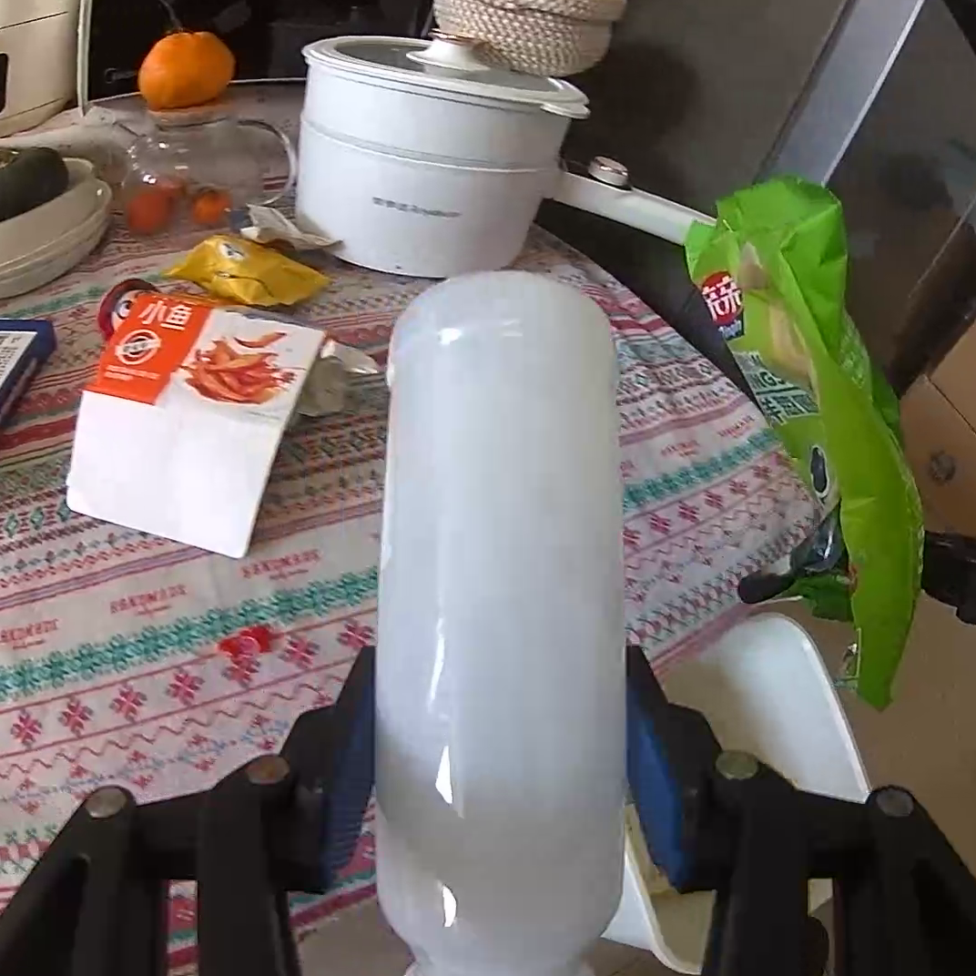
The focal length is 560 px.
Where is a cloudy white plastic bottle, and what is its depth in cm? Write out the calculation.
Position in the image: (500, 585)
Endpoints: (376, 677), (625, 679)
Size in pixels = √((625 − 376)² + (679 − 677)²) = 249 px
Real size ≈ 4.7 cm
Depth = focal length × real size ÷ size in pixels = 560 × 4.7 ÷ 249 = 10.6 cm
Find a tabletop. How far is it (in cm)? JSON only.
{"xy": [66, 659], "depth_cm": 19.3}
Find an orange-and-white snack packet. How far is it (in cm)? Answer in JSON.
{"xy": [194, 422], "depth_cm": 24.5}
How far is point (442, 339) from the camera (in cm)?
10.9
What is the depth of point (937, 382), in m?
0.796
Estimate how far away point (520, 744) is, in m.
0.092
